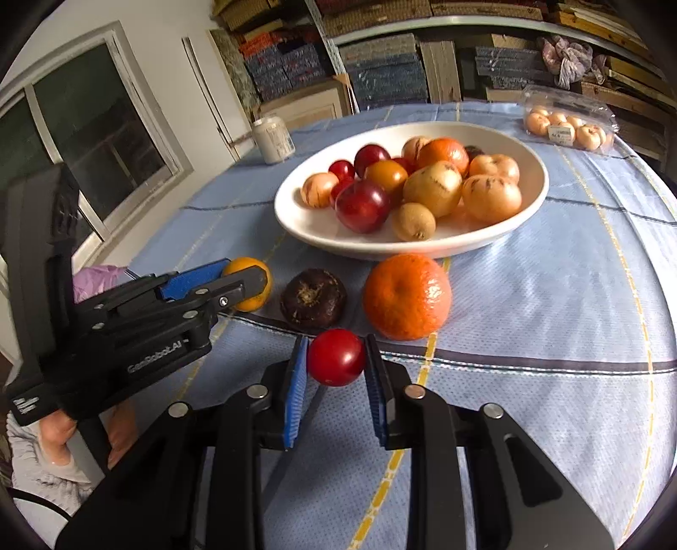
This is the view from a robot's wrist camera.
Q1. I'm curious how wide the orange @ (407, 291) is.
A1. 45 mm

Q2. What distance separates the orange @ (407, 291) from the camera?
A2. 117 mm

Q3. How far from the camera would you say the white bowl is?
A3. 127 mm

